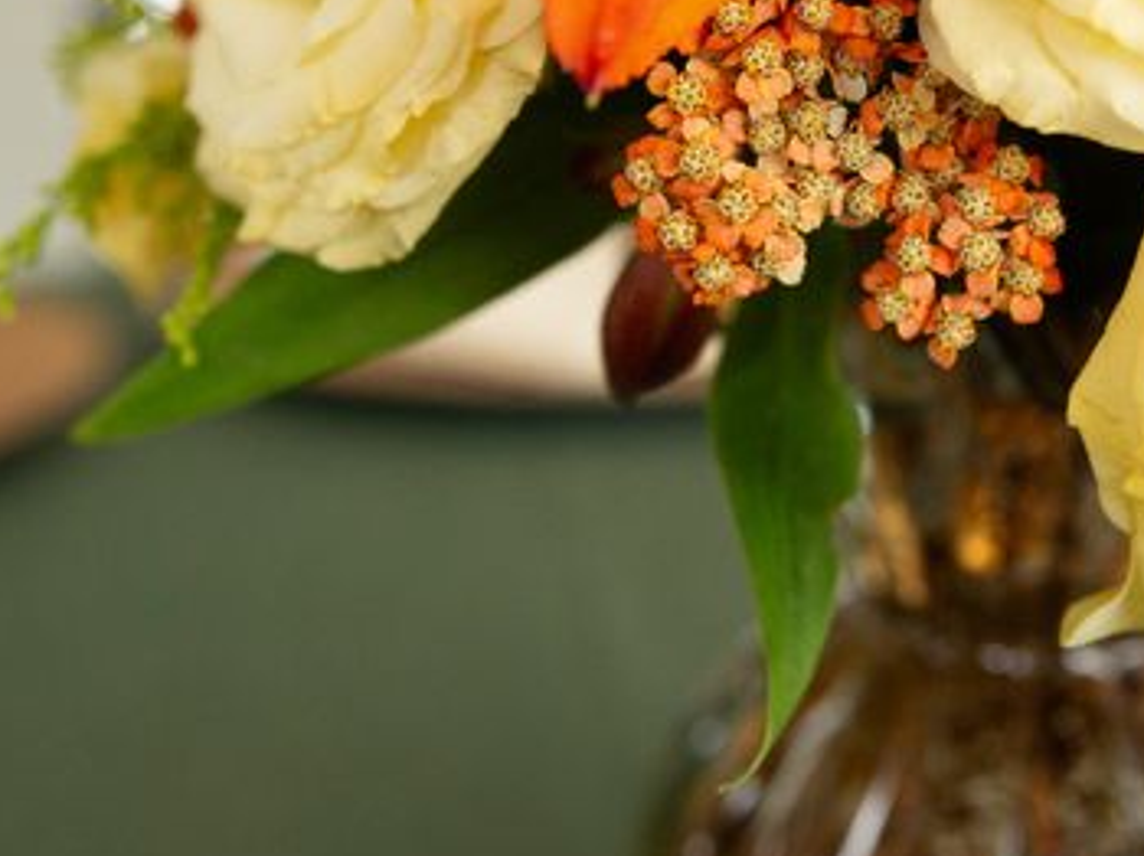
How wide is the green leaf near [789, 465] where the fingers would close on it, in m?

0.013 m

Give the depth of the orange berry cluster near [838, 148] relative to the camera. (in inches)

11.0 in

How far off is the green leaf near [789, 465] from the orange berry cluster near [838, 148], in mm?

58 mm

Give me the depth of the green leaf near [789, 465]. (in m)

0.326 m

